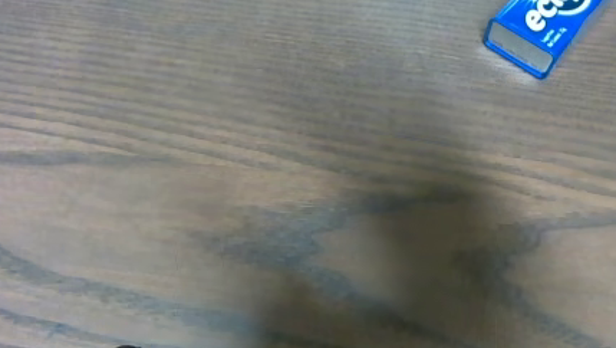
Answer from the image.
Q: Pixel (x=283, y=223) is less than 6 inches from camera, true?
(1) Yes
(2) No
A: 2
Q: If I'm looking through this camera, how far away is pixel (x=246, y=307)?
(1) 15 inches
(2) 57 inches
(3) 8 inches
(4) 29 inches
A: 3
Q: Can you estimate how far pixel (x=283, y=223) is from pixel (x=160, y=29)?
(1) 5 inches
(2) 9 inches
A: 1
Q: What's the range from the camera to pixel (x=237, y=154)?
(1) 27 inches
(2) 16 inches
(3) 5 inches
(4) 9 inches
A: 4
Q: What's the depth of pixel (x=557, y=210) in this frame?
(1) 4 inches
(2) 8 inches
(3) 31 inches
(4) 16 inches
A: 2
